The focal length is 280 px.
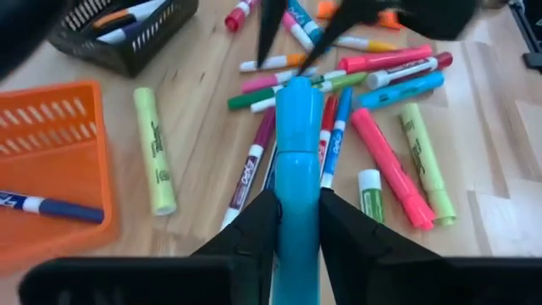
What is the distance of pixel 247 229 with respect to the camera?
0.071 meters

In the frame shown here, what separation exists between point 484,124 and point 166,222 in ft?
1.105

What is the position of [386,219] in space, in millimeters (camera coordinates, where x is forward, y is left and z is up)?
(229, -96, -54)

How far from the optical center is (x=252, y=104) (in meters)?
0.264

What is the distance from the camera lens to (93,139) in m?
0.227

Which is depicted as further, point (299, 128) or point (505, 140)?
point (505, 140)

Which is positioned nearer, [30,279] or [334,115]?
[30,279]

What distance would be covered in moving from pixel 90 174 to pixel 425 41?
41.0cm

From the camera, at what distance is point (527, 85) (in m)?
0.339

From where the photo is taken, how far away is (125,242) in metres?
0.197

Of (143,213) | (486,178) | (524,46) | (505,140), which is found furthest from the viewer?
(524,46)

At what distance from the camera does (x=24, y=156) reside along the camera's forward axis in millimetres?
215

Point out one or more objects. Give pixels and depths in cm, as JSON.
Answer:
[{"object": "light-blue marker", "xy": [298, 152], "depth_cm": 9.6}]

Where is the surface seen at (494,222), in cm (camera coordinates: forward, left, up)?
(24.0, -19.7, -6.0)

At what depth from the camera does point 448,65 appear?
327mm

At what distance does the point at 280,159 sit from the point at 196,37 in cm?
26.6

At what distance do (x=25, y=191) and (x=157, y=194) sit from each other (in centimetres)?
10.0

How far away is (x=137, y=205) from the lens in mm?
210
